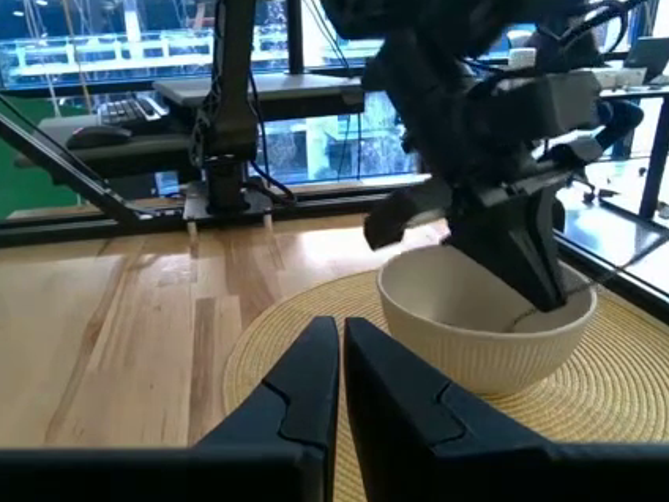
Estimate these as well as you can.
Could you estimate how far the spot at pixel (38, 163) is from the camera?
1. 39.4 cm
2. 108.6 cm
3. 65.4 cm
3
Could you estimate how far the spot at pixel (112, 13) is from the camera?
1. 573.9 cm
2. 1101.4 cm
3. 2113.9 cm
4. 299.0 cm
4
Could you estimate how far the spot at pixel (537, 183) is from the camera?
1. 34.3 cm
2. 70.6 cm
1
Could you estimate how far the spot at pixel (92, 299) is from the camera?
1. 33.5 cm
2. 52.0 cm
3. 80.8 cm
2
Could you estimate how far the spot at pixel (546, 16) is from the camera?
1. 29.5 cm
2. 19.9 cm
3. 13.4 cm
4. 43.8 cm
1
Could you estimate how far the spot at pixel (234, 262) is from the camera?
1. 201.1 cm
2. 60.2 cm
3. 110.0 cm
2
